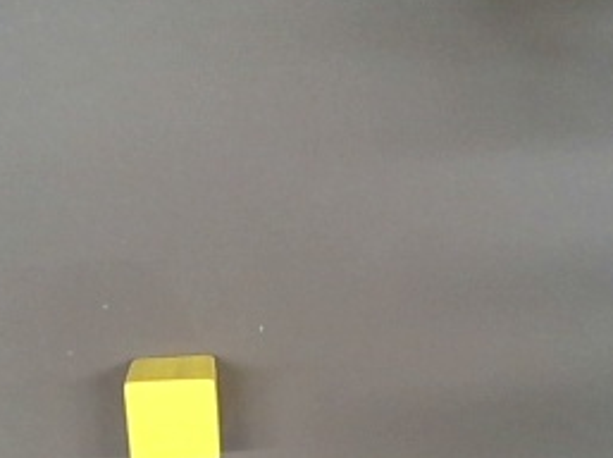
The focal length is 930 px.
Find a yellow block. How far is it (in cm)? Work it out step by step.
Position in the image: (168, 392)
Edges: (127, 414), (218, 408)
Size in the image = sqrt((218 - 127)^2 + (414 - 408)^2) = 91 px
Real size ≈ 4.9 cm
Distance = focal length * real size / size in the image = 930 * 4.9 / 91 = 50.1 cm
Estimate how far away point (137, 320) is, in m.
0.541
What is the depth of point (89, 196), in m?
0.525
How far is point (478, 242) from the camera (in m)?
0.535
